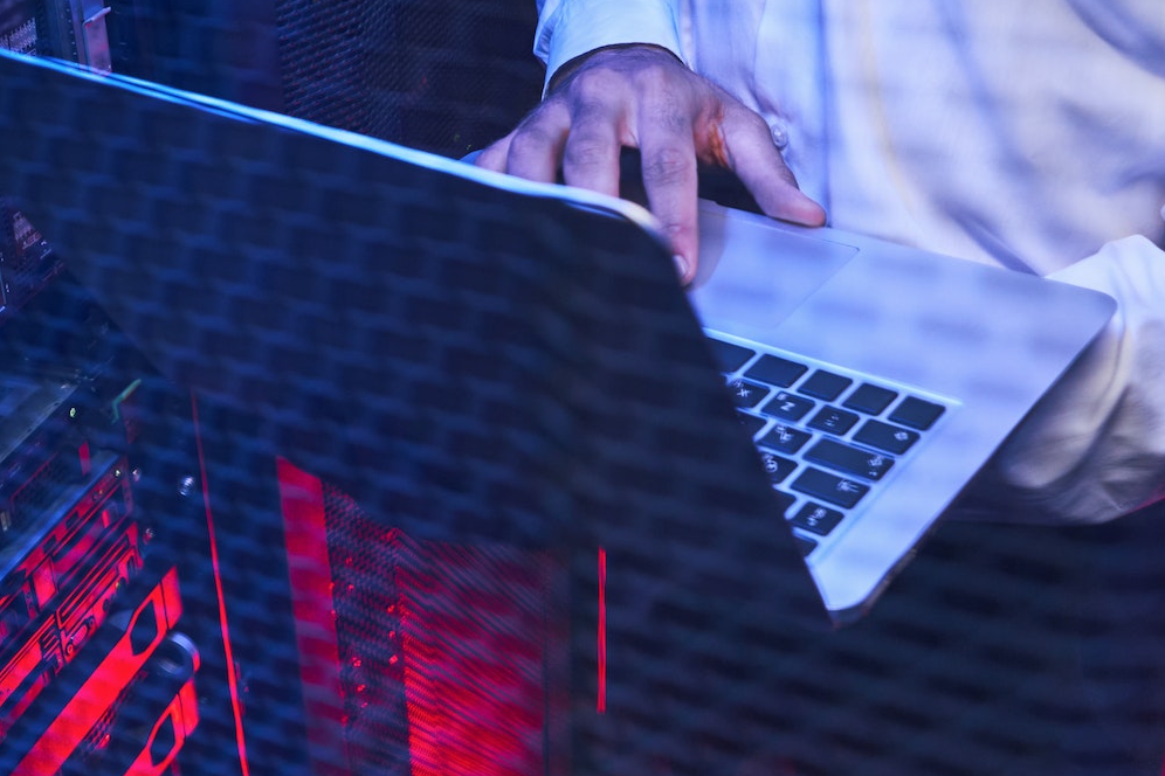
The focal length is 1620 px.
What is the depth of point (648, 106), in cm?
75.3
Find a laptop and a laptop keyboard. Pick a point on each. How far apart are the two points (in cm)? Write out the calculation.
Laptop: at (517, 328), depth ~ 59.2 cm
Laptop keyboard: at (821, 431), depth ~ 66.1 cm
Gap across the image ~ 13.5 cm
Depth gap = 66.1 - 59.2 = 6.9 cm
Total distance = sqrt(gap across the image**2 + depth gap**2) = sqrt(13.5**2 + 6.9**2) = 15.2 cm
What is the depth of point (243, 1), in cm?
77.1
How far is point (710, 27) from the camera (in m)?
0.879
